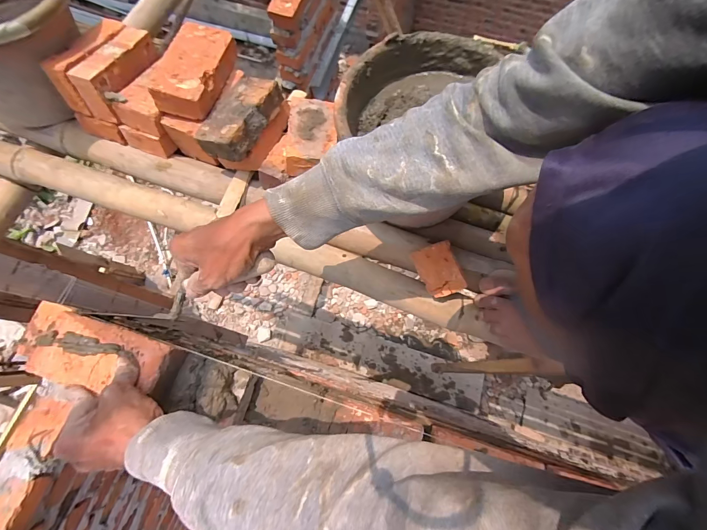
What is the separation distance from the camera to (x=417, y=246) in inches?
21.94

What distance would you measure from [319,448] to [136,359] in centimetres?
27.0

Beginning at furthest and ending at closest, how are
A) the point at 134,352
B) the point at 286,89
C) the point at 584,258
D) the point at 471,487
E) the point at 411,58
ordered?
the point at 286,89, the point at 411,58, the point at 134,352, the point at 471,487, the point at 584,258

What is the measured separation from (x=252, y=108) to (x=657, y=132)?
49.8 centimetres

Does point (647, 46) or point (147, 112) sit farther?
point (147, 112)

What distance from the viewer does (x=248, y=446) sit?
0.270 meters

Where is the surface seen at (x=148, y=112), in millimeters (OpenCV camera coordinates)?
(-331, -247, 525)

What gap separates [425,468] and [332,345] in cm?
270.5

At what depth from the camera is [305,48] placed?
115.0 centimetres

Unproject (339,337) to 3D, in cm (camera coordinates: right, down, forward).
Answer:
(-12.3, 64.0, 290.4)

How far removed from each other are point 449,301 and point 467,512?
373 millimetres

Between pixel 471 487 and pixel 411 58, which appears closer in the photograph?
pixel 471 487

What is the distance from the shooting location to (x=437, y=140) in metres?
0.264

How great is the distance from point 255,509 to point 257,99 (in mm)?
533

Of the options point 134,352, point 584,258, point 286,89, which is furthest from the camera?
point 286,89

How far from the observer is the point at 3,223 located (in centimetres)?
64.6

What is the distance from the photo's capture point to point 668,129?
0.149 m

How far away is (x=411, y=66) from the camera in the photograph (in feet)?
1.637

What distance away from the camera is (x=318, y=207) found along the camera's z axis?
0.305m

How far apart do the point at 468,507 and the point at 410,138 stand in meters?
0.266

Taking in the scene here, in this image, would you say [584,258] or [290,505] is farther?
[290,505]

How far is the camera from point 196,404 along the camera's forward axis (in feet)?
1.348

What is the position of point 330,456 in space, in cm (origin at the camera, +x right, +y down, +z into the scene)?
(-1.8, 15.3, 26.3)
